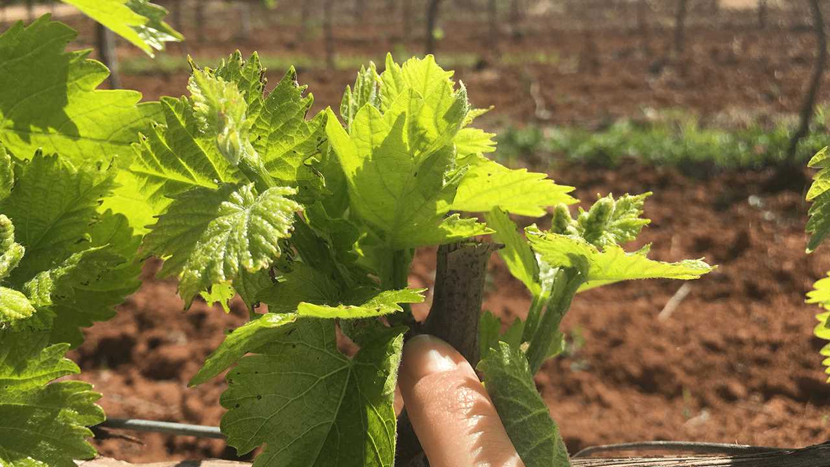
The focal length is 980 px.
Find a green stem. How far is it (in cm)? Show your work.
Position in the image: (554, 315)
Edges: (530, 371), (574, 268)
Span in pixels = √((574 − 530)² + (371 − 268)²) = 112 px
True span ≈ 3.1 cm
Depth = focal length × true span ÷ span in pixels = 980 × 3.1 ÷ 112 = 27.1 cm
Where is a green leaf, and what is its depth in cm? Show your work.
Position in the image: (404, 154)
Edges: (389, 56), (412, 247)
Span in pixels = √((412 − 389)² + (247 − 56)²) = 192 px
True span ≈ 4.8 cm
Depth = focal length × true span ÷ span in pixels = 980 × 4.8 ÷ 192 = 24.5 cm
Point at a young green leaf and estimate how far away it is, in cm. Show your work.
Position in the image: (607, 260)
Edges: (531, 245), (711, 270)
Span in pixels = √((711 − 531)² + (270 − 245)²) = 182 px
True span ≈ 4.5 cm
Depth = focal length × true span ÷ span in pixels = 980 × 4.5 ÷ 182 = 24.2 cm
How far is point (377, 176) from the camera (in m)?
0.25
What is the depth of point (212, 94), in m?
0.23
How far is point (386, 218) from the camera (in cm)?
25.3
